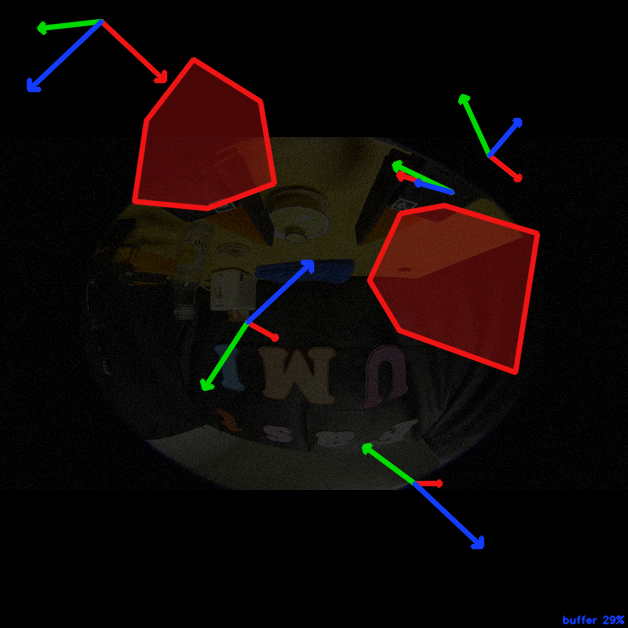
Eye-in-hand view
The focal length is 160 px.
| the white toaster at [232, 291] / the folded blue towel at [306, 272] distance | 26.3 cm |
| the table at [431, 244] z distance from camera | 26.8 cm |
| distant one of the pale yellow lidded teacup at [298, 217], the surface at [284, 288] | the surface at [284, 288] |
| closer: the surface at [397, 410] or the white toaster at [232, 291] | the white toaster at [232, 291] |
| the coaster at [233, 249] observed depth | 31.9 cm |
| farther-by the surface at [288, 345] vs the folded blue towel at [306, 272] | 13.6 cm |
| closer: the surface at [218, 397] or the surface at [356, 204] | the surface at [356, 204] |
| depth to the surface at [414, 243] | 28.5 cm |
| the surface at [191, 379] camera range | 68.2 cm |
